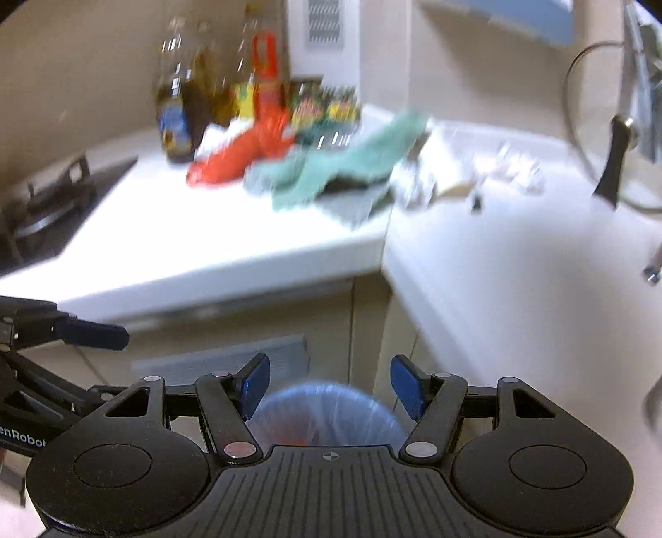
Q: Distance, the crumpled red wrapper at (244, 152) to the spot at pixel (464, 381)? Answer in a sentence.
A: The crumpled red wrapper at (244, 152) and the spot at pixel (464, 381) sit about 377 millimetres from each other.
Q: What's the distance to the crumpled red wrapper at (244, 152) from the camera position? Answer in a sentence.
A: Seen from the camera, the crumpled red wrapper at (244, 152) lies at a depth of 369 millimetres.
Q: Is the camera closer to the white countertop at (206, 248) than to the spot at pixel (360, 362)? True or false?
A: true
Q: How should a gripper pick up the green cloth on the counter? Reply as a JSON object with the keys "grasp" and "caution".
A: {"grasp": "pinch a raised fold of the cloth from above and lift it slowly", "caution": "avoid catching the crumpled items beside it or knocking over the jars behind it"}
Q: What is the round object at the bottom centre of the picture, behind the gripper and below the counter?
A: It is a bin lined with a translucent bluish plastic bag.
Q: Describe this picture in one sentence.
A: A black gripper with blue-tipped fingers is in front of a white corner kitchen counter holding bottles, jars, crumpled cloths and bags, with a lined bin below and part of a stove on the left.
